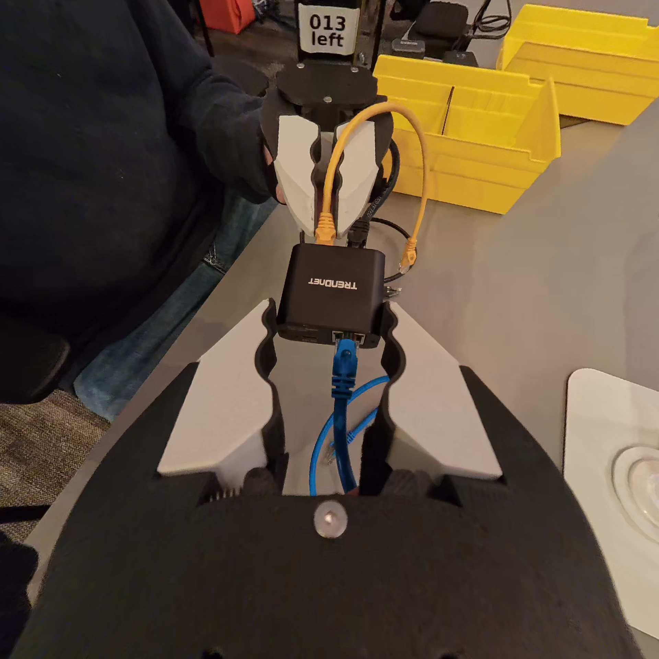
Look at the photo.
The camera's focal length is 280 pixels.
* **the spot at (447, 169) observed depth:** 40cm
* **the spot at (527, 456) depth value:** 6cm
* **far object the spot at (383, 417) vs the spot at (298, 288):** the spot at (298, 288)
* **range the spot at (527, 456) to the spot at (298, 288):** 11cm
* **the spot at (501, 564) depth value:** 4cm
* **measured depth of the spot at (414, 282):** 39cm
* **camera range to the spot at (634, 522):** 26cm
